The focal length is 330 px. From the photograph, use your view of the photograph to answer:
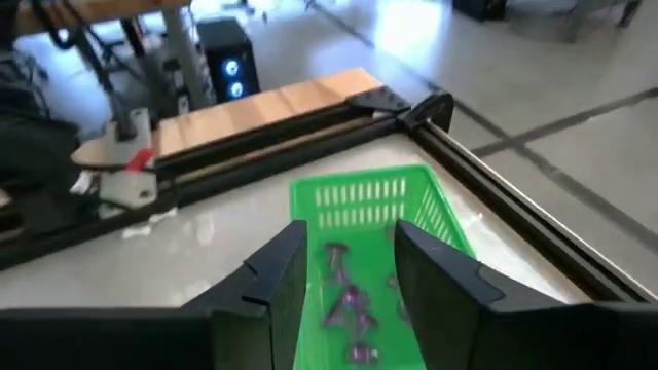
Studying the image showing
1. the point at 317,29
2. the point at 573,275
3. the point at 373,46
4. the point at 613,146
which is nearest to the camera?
the point at 573,275

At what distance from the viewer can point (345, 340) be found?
227 mm

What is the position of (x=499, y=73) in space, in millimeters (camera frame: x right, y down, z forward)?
(1136, -720, 2194)

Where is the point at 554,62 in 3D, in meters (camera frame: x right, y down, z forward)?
(1.555, -0.822, 2.263)

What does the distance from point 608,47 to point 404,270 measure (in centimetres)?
316.9

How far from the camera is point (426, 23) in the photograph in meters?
2.924

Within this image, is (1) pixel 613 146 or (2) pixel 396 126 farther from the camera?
(1) pixel 613 146

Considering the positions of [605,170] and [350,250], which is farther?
[605,170]

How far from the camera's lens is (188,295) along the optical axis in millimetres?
264

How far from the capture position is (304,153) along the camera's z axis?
368 millimetres

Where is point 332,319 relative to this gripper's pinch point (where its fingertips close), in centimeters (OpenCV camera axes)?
(-0.7, 7.9, 12.8)

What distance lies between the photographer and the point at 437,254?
81 mm

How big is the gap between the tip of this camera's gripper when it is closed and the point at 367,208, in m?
0.177

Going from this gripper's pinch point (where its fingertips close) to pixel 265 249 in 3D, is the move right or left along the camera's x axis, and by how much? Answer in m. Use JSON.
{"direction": "left", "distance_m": 0.026}

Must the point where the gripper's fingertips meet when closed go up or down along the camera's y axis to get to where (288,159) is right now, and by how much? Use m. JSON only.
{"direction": "up", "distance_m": 0.043}

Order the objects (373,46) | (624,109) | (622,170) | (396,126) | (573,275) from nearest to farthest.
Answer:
(573,275) < (396,126) < (622,170) < (624,109) < (373,46)

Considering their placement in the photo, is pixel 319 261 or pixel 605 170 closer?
pixel 319 261

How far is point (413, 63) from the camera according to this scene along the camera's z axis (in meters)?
2.375

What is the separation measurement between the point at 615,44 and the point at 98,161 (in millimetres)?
3228

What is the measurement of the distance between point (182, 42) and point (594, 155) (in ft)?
6.125

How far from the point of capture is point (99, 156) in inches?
14.20

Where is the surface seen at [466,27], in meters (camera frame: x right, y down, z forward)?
(1.175, -1.312, 2.806)

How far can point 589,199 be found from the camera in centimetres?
136.8

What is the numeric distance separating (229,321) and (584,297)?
29.1 centimetres

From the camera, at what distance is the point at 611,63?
219.5 centimetres

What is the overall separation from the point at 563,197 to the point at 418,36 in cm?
185.7

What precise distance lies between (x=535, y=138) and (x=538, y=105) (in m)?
0.341
